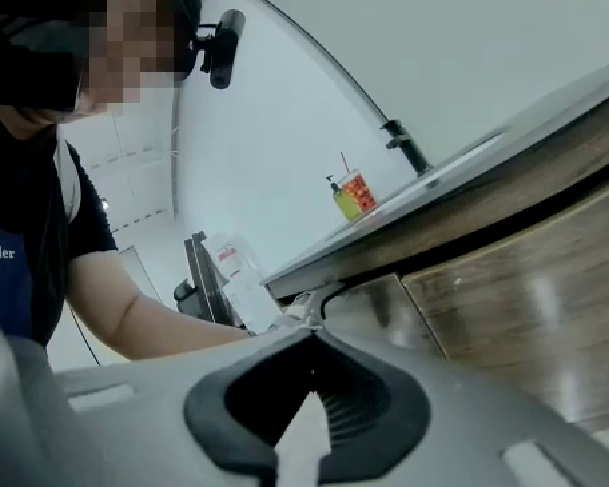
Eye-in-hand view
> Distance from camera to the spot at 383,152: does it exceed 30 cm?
Yep
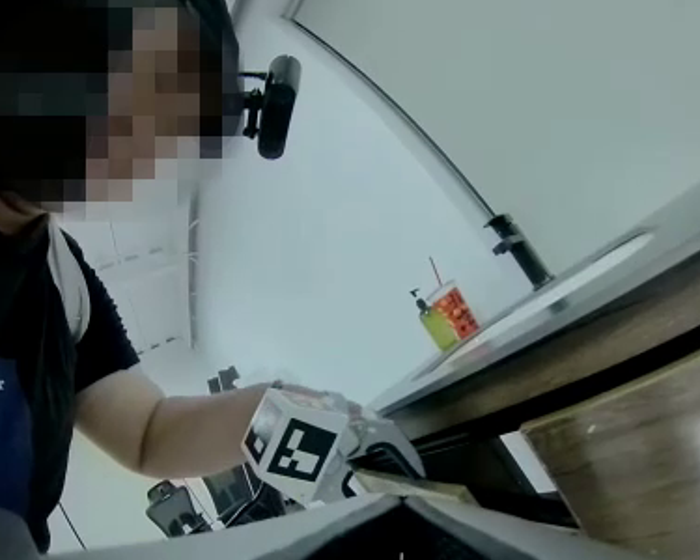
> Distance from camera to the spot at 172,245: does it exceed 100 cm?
Yep
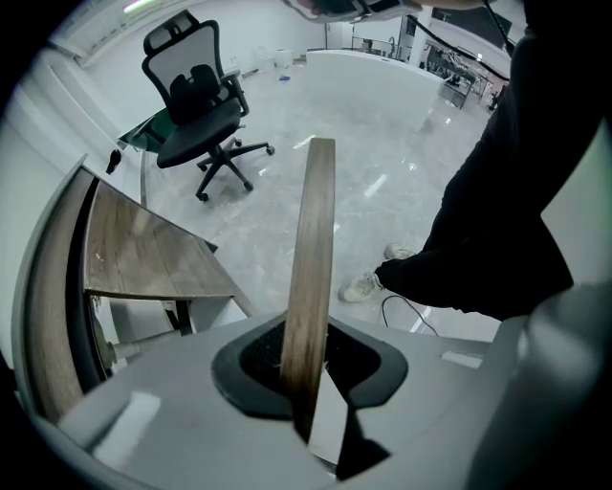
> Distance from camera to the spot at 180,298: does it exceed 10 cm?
Yep
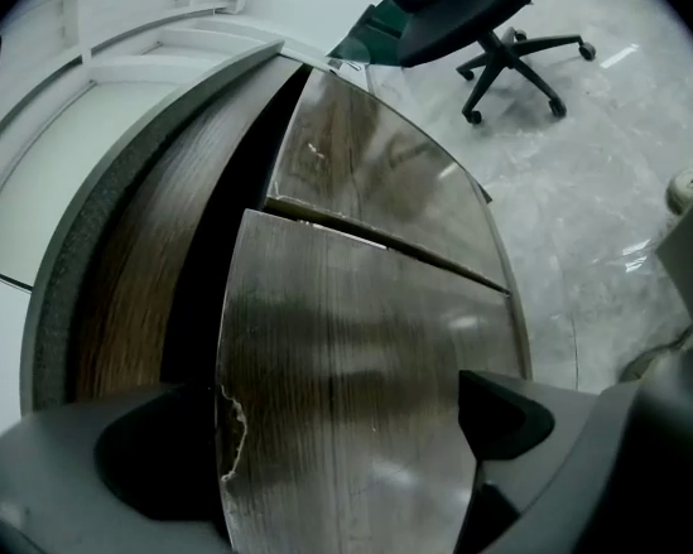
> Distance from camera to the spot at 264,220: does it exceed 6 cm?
Yep
